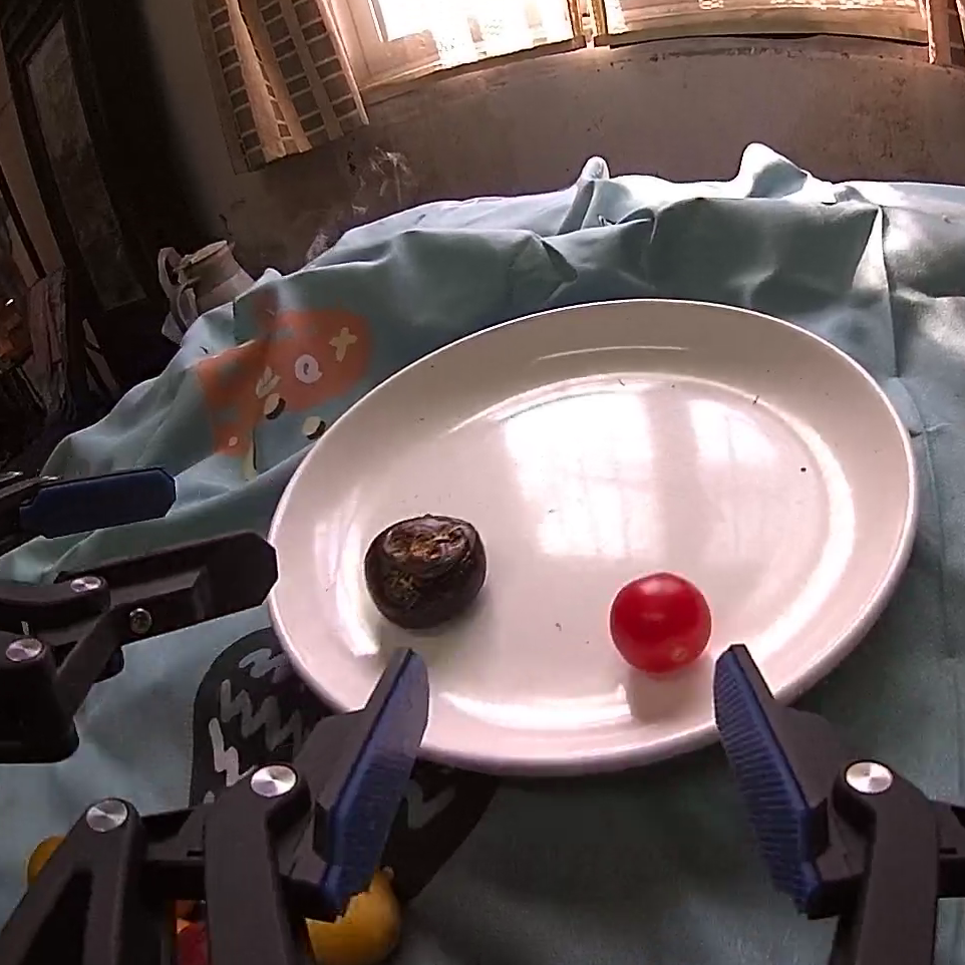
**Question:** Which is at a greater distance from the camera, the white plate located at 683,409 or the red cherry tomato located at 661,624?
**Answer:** I think the white plate.

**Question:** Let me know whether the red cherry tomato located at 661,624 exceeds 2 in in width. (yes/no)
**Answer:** no

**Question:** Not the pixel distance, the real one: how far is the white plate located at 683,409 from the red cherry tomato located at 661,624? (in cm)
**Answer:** About 13.8 cm.

